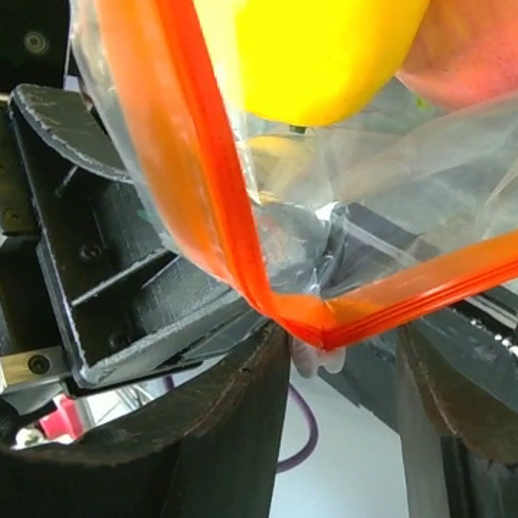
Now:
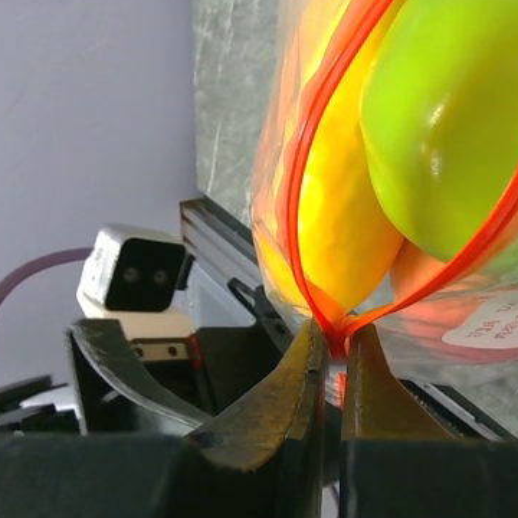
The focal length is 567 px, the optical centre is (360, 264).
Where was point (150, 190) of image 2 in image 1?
hidden
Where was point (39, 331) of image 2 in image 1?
out of view
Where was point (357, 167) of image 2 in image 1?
out of view
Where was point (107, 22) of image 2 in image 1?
out of view
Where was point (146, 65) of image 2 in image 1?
out of view
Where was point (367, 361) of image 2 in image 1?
on the gripper
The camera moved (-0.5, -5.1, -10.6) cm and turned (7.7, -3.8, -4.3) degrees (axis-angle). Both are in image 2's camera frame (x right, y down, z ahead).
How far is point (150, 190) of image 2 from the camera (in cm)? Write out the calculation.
Match in image 1: hidden, so can't triangulate
Estimated depth ≈ 66.8 cm
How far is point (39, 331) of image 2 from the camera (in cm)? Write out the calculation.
Match in image 1: out of view, so can't triangulate
Estimated depth ≈ 65.8 cm
